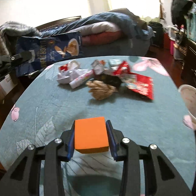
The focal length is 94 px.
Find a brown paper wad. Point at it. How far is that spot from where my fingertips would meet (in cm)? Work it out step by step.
Where the fingertips would meet: pixel (93, 124), depth ≈ 12.9 cm
Brown paper wad: pixel (101, 89), depth ≈ 20.1 cm
Forward = object depth - fingertip depth = 20.1 - 12.9 = 7.2 cm
Right of the fingertips ≈ 1.8 cm
Down from the fingertips ≈ -5.7 cm
Distance = √(forward² + right² + down²) = √(7.2² + 1.8² + (-5.7)²) = 9.4 cm
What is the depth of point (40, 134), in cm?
17.8
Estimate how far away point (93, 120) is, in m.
0.103
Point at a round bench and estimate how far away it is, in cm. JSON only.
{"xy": [122, 114], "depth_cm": 17.8}
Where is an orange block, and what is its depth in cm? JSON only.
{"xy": [91, 134], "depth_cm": 9.1}
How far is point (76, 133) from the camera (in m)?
0.093
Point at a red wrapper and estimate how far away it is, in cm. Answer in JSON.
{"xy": [142, 85], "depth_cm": 21.3}
